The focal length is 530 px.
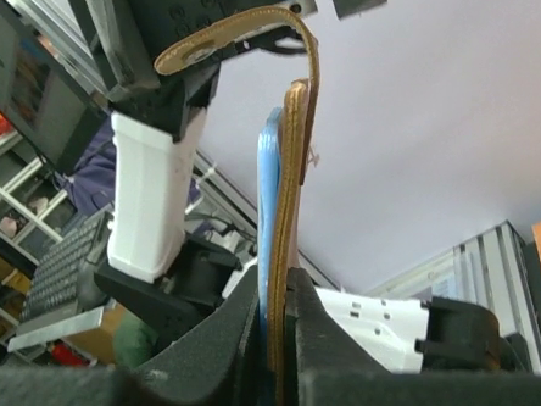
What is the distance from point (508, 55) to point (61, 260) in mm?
676

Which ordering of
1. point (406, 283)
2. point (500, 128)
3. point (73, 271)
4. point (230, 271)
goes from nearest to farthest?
point (230, 271) < point (500, 128) < point (73, 271) < point (406, 283)

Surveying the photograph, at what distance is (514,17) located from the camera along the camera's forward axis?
586 mm

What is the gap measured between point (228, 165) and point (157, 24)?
1.825 ft

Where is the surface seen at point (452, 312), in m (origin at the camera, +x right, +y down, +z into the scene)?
(0.165, 0.099, 0.462)

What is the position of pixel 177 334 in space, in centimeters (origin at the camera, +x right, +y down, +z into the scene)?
(-8.8, 12.6, 50.6)

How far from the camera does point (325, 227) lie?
816mm

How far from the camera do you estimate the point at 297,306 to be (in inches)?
4.29

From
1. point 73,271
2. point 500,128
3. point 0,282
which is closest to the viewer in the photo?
point 500,128

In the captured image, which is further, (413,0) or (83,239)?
(83,239)

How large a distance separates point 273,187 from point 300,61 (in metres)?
0.595

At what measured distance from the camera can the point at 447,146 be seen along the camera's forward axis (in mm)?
693

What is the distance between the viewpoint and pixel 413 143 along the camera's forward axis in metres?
0.703

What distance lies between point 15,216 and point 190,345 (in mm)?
4575

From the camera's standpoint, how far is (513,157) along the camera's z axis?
67.8 cm

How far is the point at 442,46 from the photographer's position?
62.4 centimetres

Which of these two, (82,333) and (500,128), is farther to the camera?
(500,128)

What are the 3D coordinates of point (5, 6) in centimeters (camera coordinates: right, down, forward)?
(-28.8, -21.4, 58.8)

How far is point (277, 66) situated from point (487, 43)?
0.855 ft

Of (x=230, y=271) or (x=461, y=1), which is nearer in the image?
(x=230, y=271)

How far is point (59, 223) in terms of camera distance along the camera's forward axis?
4.322 meters

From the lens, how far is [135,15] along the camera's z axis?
0.759ft

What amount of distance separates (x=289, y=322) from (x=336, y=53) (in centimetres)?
60.2
